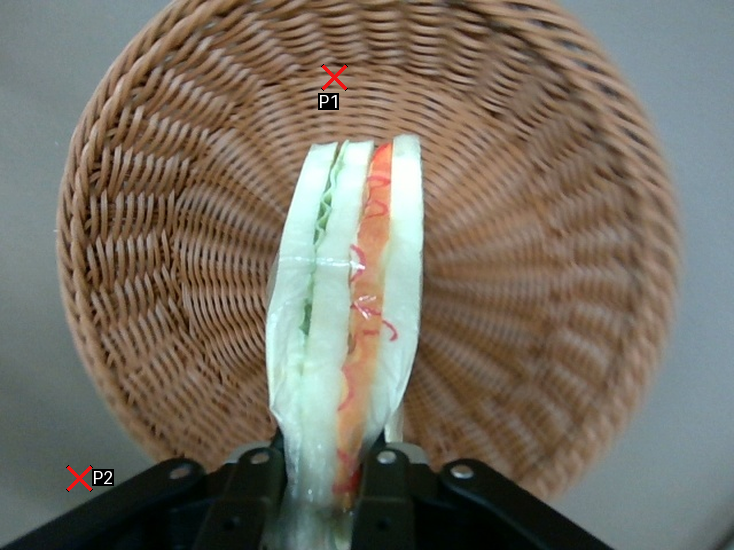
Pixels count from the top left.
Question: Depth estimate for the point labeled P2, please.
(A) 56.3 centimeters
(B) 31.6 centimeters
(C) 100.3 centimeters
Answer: (B) 31.6 centimeters

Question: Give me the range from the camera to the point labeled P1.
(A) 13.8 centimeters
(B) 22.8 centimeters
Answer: (B) 22.8 centimeters

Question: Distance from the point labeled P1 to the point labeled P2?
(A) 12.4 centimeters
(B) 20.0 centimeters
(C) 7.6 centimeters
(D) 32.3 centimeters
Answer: (D) 32.3 centimeters

